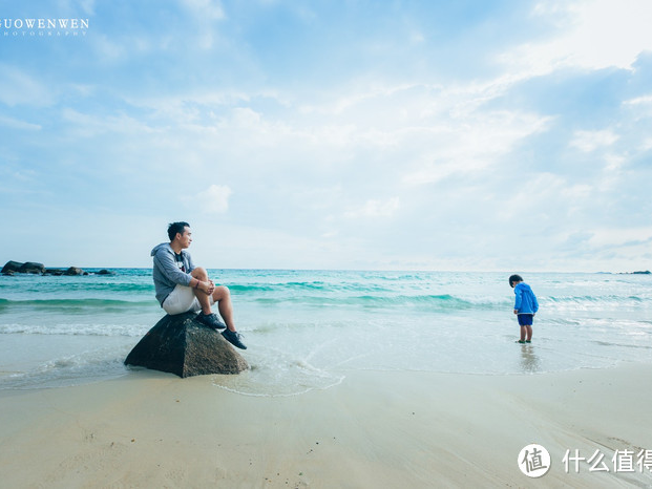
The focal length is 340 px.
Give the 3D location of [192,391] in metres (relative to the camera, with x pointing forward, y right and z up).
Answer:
(4.00, -1.57, -1.74)

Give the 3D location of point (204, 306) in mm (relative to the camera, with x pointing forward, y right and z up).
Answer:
(5129, -1836, -952)

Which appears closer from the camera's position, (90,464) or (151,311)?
(90,464)

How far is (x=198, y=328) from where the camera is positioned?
5.00 metres

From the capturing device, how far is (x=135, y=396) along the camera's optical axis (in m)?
3.83

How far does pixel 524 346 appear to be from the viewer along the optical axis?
24.4 feet

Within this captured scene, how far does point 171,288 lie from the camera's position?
16.7ft

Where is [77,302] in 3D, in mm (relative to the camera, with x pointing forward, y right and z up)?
(14322, -10439, -2474)

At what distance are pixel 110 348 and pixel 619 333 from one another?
12671 millimetres

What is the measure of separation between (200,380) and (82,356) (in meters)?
2.80

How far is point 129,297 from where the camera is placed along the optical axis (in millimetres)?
17577

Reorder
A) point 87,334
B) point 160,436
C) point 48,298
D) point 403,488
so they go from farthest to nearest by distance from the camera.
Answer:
1. point 48,298
2. point 87,334
3. point 160,436
4. point 403,488

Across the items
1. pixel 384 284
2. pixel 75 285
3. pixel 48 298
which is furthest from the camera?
pixel 384 284

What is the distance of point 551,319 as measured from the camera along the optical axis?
12.1 metres

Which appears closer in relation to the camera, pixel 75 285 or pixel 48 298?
pixel 48 298

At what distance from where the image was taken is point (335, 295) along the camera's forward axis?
19662mm

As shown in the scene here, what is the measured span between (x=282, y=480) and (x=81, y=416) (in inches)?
89.8

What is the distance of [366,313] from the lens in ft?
42.6

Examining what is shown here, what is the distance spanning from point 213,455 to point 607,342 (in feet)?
30.5

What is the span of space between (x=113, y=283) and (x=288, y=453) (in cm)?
2754

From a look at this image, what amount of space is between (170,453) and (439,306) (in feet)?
49.6

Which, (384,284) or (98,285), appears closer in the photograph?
(98,285)

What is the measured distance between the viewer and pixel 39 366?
5179mm
